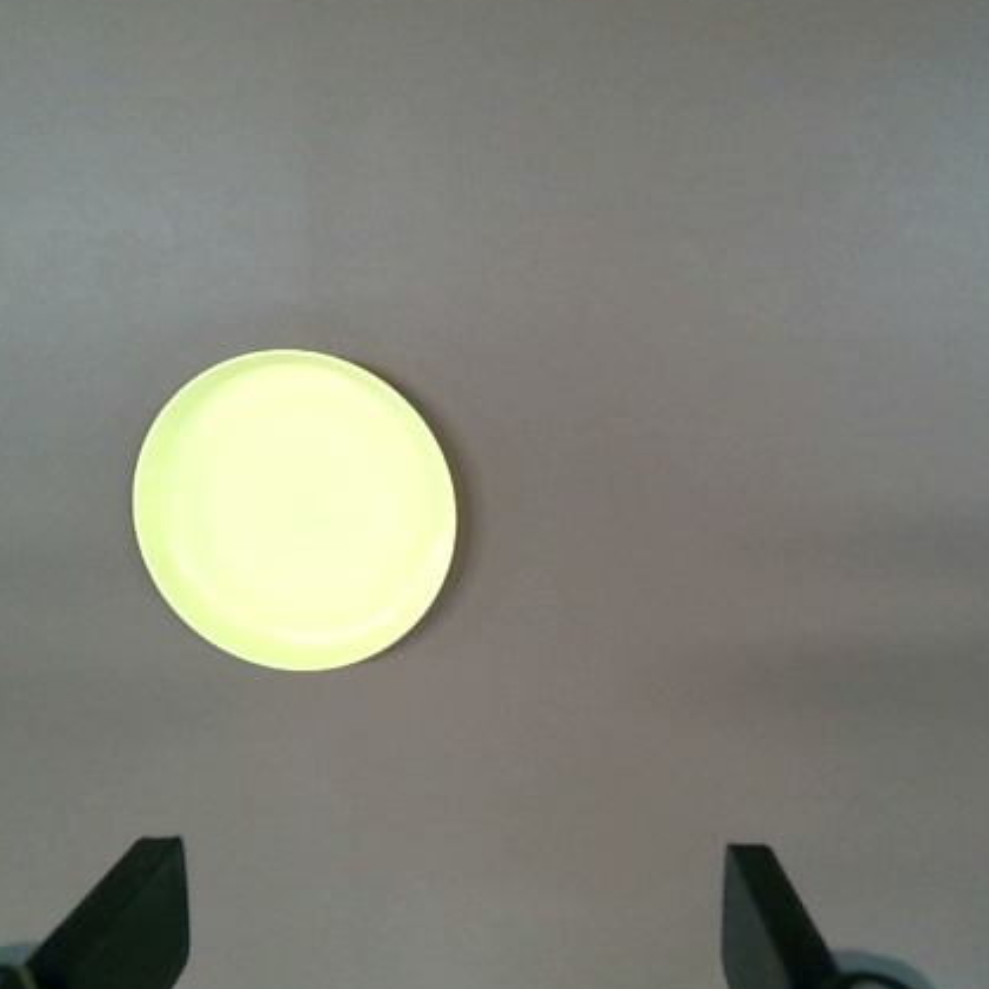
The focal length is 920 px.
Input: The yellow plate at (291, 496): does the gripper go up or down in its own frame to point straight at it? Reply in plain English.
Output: To aim directly at the yellow plate at (291, 496), the end effector must shift, in its own frame, up.
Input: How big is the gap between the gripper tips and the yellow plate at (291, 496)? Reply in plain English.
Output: The gap from the gripper tips to the yellow plate at (291, 496) is around 0.394 m.
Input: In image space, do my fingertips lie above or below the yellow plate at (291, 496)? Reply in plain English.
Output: The fingertips appear below the yellow plate at (291, 496) in the image.
